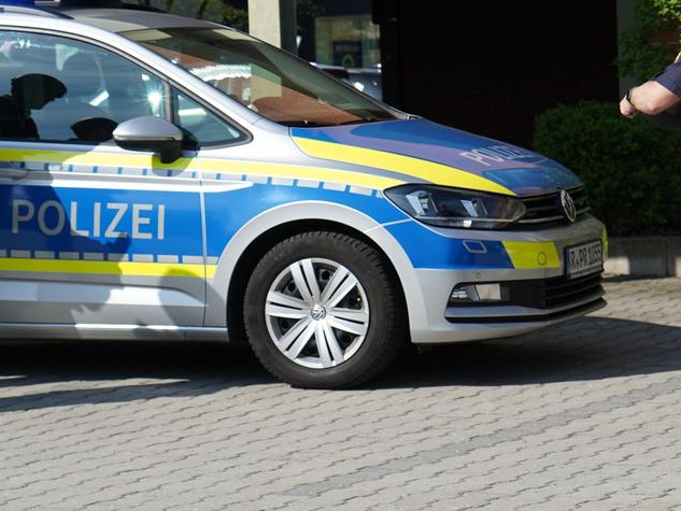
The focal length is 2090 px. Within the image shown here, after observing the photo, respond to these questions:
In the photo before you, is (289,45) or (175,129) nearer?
(175,129)

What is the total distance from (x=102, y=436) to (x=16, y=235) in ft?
5.08

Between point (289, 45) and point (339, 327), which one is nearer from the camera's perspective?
point (339, 327)

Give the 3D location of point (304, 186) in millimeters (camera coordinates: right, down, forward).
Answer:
(-159, -310, 9451)

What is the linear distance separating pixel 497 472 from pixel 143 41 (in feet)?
11.2

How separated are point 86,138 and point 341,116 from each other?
1.23 meters

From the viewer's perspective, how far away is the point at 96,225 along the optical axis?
32.3 ft

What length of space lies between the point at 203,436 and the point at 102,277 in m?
1.44

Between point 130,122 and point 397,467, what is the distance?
261 cm

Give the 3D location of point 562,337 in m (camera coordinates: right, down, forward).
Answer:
(1.20, 0.44, 11.35)

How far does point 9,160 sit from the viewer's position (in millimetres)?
10027

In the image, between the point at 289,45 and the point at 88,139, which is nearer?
the point at 88,139

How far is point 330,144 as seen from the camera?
955 centimetres

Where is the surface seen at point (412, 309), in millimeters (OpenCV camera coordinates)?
(323, 240, 9386)

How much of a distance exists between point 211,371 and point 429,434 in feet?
7.15

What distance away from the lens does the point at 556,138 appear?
565 inches

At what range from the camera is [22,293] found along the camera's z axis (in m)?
10.0

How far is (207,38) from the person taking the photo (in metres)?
10.6

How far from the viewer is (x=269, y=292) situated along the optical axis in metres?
9.59

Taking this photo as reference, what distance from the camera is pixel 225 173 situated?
9616mm

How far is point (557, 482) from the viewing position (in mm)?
7456
